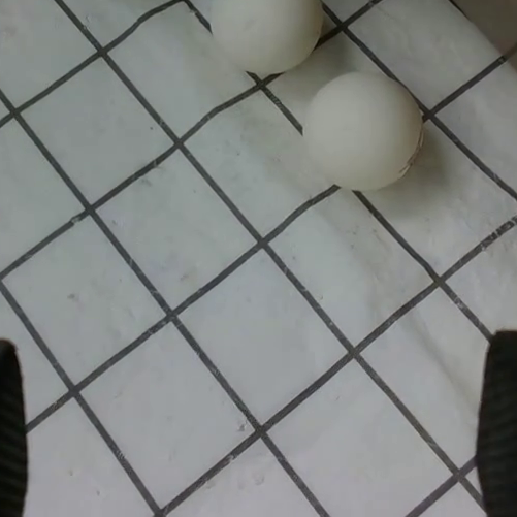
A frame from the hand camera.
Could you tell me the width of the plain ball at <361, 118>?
4 centimetres
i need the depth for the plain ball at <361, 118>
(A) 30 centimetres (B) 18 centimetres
(A) 30 centimetres
